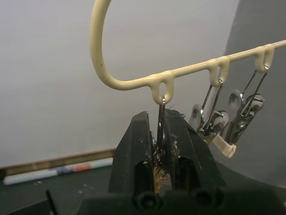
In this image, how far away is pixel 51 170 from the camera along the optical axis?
947 millimetres

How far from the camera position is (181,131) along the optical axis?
77mm

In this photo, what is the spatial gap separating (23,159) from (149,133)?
1.07 m

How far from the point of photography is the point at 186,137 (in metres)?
0.07

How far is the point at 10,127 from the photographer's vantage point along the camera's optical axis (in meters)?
0.78

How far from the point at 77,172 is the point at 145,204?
3.483 feet

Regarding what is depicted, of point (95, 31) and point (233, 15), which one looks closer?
point (95, 31)

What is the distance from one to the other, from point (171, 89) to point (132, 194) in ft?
0.20

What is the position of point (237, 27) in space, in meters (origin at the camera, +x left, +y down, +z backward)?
(-0.418, -0.346, -0.766)

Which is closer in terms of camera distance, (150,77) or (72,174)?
(150,77)

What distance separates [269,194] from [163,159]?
4.9 centimetres

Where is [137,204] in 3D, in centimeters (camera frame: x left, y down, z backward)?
(0.2, 3.2, -5.6)

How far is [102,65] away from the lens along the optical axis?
0.08m

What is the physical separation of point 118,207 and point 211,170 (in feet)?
0.12

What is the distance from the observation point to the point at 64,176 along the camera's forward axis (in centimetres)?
95.8

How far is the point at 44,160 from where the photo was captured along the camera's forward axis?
3.102ft

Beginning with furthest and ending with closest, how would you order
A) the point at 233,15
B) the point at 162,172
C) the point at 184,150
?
the point at 233,15 > the point at 162,172 > the point at 184,150

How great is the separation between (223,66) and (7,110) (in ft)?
2.90

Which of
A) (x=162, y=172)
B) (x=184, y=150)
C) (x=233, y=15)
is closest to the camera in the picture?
(x=184, y=150)

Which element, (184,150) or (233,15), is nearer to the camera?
(184,150)

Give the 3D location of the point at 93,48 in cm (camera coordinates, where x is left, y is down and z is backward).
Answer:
(2.2, -2.5, -7.8)

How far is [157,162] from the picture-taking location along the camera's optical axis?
0.306 ft

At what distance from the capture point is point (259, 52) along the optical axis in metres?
0.14
